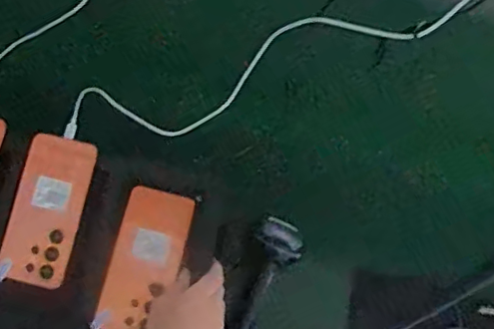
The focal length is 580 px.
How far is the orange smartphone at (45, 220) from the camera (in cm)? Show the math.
Edge pixels: (67, 139), (26, 283)
Real size parallel to the image plane ~ 17.3 cm
Size in the image = sqrt((67 - 26)**2 + (283 - 139)**2) = 150 px
Depth = focal length * real size / size in the image = 580 * 17.3 / 150 = 66.9 cm
